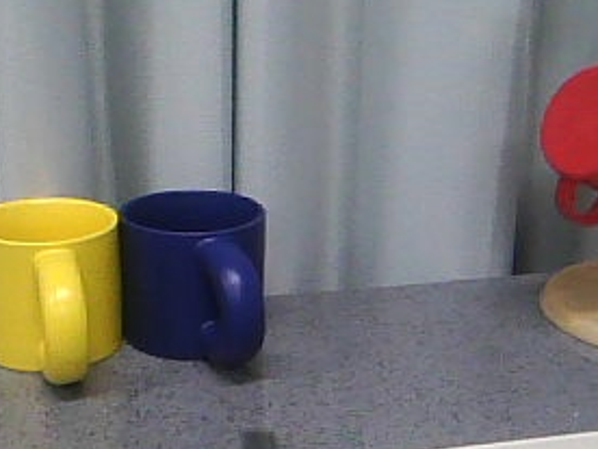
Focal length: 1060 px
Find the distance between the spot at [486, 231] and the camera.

About 75.3 cm.

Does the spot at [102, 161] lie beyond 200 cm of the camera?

No.

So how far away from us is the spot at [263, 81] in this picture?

About 67.4 cm.

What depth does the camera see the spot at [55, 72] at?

About 65.4 cm.

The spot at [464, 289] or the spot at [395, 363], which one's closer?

The spot at [395, 363].

